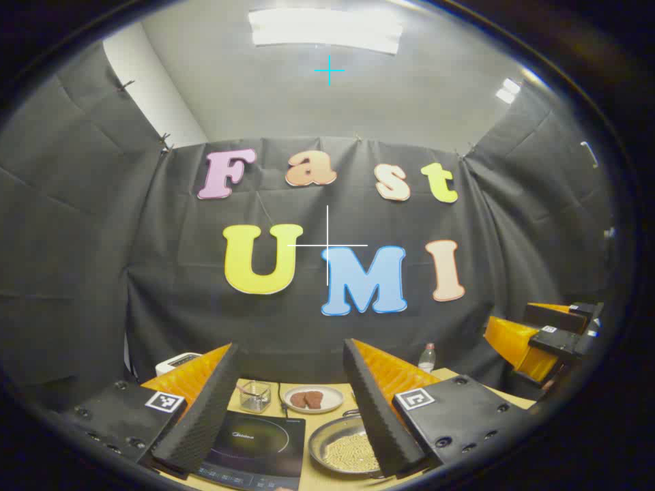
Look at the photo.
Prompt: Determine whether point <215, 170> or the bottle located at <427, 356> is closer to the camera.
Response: the bottle located at <427, 356>

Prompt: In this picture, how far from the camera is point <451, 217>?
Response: 105.8cm

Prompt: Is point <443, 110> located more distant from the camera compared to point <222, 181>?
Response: yep

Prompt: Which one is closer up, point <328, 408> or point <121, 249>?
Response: point <328, 408>

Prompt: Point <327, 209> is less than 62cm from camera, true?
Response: nope

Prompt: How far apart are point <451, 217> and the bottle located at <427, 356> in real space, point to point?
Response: 79.5cm

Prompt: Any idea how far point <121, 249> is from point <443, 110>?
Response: 312.6cm

